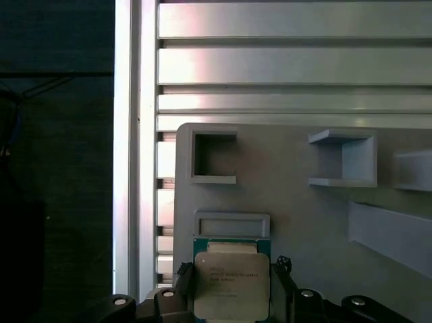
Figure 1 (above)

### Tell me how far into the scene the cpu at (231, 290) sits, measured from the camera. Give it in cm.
15.3

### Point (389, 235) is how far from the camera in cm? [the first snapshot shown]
17.2

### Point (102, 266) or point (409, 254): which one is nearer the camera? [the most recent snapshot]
point (409, 254)

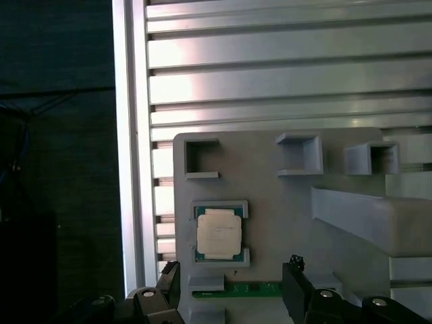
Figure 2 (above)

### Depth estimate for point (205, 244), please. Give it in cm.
26.2

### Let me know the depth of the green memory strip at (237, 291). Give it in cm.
25.6

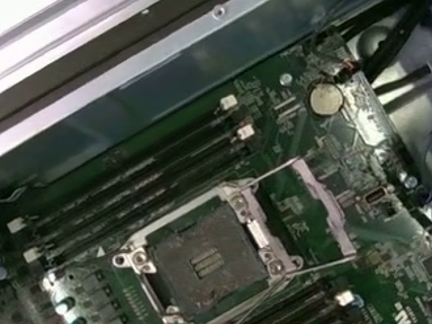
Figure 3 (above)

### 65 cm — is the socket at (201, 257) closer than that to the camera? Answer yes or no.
Yes

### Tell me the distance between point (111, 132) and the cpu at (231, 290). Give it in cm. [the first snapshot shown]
98.8

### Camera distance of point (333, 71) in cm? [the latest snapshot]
33.1

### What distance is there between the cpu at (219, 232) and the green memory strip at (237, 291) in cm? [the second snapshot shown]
5.8

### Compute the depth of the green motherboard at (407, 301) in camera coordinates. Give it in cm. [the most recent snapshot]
32.2

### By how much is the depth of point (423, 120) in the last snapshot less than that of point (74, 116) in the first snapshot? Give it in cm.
69.2

